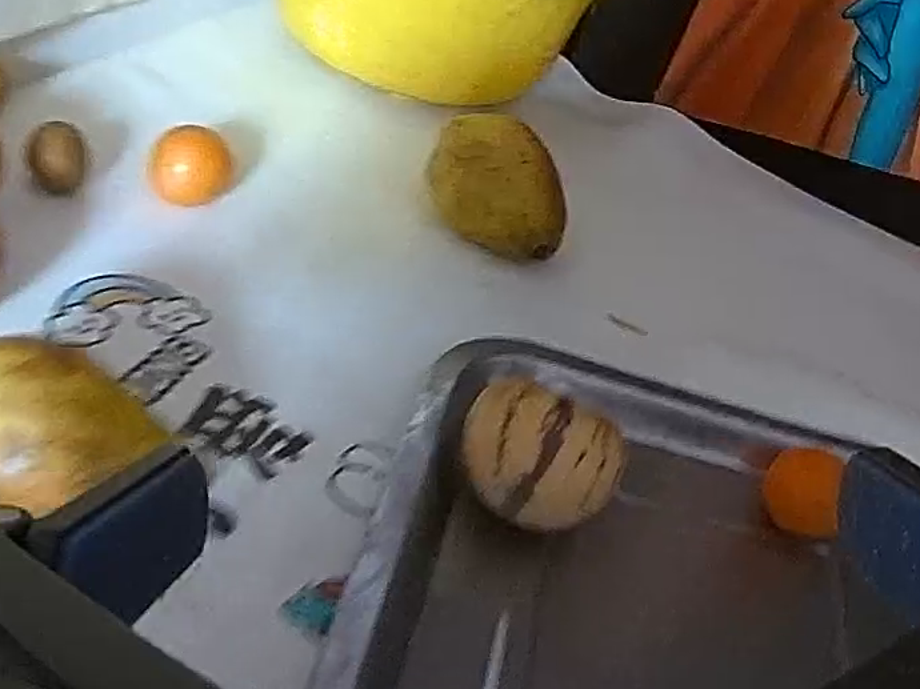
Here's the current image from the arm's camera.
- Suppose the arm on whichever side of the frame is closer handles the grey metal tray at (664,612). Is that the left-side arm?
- no
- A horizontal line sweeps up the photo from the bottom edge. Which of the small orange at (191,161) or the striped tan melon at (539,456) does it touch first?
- the striped tan melon
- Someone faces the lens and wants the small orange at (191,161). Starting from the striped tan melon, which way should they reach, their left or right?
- right
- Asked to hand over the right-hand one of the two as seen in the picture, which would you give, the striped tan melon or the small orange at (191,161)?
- the striped tan melon
